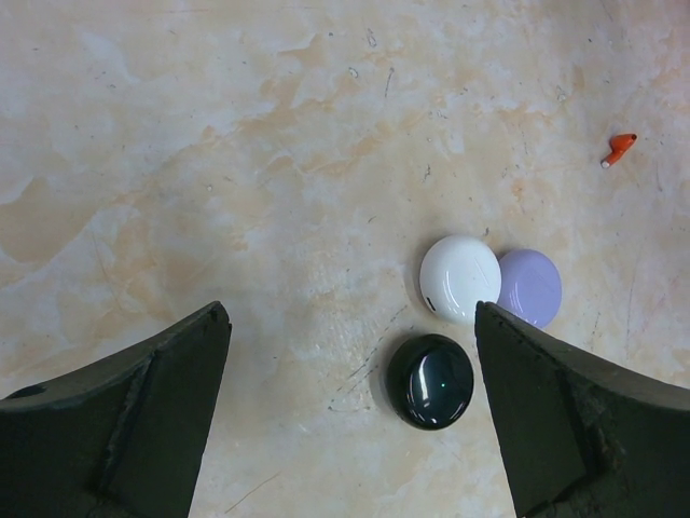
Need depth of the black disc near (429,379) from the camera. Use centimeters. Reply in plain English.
Looking through the camera, the black disc near (429,379) is about 21.0 centimeters away.
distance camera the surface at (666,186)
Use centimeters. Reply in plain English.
In this image, the depth of the surface at (666,186) is roughly 34.9 centimeters.
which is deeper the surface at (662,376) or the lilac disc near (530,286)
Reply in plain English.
Between the surface at (662,376) and the lilac disc near (530,286), the greater distance from the camera belongs to the surface at (662,376).
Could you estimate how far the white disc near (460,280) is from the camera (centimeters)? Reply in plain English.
Measured from the camera, the white disc near (460,280) is 22.2 centimeters away.
